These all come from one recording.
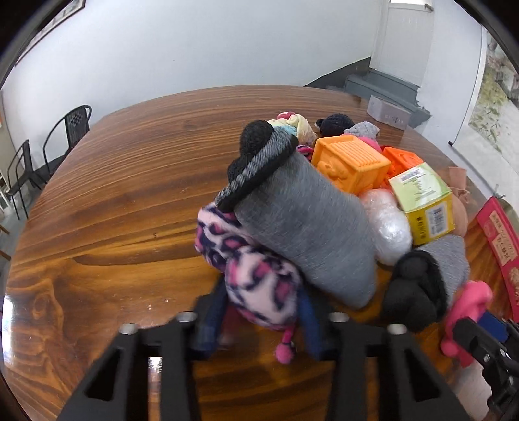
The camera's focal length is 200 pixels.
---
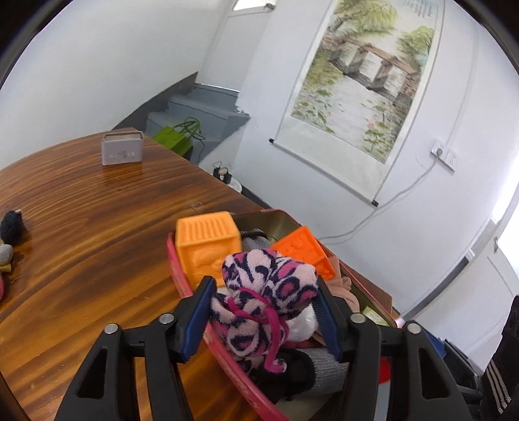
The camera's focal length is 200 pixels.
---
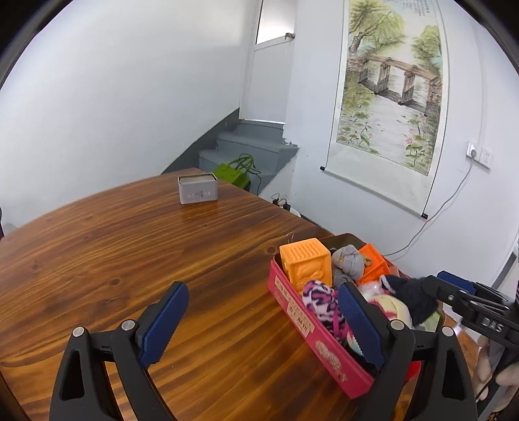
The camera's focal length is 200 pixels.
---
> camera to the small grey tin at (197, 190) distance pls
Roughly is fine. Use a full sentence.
The photo places the small grey tin at (197, 190) at a depth of 514 mm.
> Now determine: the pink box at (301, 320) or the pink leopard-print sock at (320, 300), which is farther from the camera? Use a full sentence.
Of the pink box at (301, 320) and the pink leopard-print sock at (320, 300), the more distant from the viewpoint is the pink box.
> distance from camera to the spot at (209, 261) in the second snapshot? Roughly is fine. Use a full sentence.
Seen from the camera, the spot at (209, 261) in the second snapshot lies at a depth of 167 mm.
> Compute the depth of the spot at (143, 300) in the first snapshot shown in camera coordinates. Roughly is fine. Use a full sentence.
The spot at (143, 300) in the first snapshot shown is at a depth of 115 mm.
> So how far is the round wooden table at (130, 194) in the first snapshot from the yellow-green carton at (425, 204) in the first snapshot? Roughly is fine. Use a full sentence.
The segment joining the round wooden table at (130, 194) in the first snapshot and the yellow-green carton at (425, 204) in the first snapshot has a length of 274 mm.
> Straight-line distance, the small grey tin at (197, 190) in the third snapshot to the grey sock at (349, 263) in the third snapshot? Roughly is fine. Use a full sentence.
From the small grey tin at (197, 190) in the third snapshot to the grey sock at (349, 263) in the third snapshot it is 422 mm.
